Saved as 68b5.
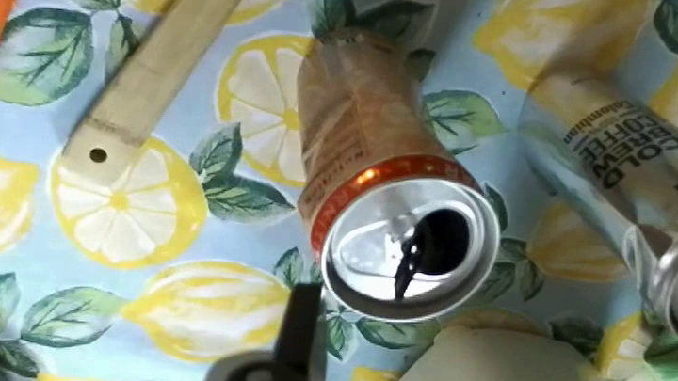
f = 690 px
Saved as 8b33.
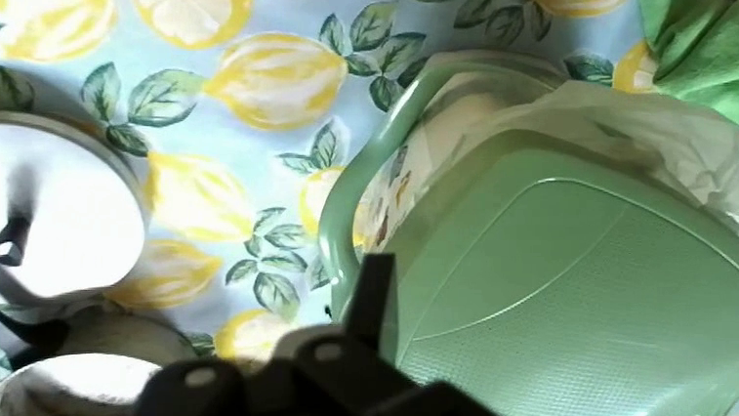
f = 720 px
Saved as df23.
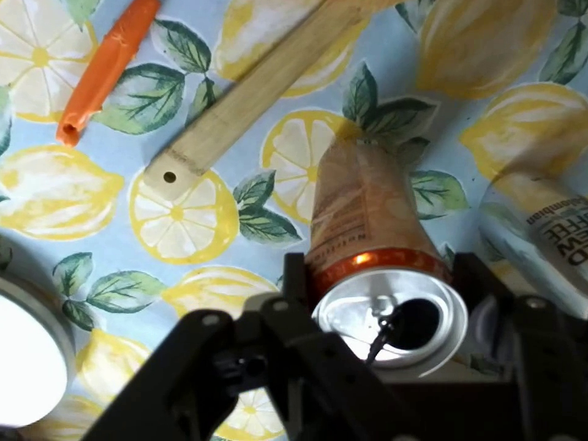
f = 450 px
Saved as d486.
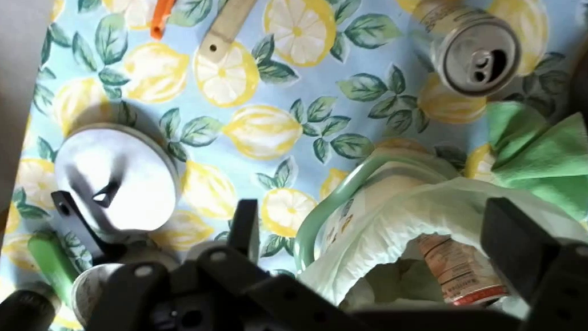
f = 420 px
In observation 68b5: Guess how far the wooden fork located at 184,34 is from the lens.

30.7cm

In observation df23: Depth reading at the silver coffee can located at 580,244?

21.3cm

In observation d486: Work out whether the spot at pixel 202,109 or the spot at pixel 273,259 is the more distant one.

The spot at pixel 273,259

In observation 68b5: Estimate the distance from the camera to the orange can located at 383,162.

19.5cm

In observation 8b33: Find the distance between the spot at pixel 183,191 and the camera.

53.5cm

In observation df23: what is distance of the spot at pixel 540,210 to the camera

24.7cm

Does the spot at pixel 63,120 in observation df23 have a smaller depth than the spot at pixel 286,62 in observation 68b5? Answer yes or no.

Yes

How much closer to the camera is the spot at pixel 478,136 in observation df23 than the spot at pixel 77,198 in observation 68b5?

6.2cm

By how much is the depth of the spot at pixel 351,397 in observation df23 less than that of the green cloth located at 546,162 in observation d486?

35.4cm

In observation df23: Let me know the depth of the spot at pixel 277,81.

25.9cm

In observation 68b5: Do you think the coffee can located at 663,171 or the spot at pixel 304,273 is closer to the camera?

The coffee can located at 663,171

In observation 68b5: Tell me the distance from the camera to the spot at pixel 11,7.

29.8cm

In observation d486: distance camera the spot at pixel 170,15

43.7cm

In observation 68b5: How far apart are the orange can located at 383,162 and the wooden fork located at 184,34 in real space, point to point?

15.0cm

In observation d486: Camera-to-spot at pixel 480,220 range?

28.9cm

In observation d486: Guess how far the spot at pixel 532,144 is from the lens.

44.1cm

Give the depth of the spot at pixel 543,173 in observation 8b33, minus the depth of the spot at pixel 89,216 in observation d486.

-24.2cm

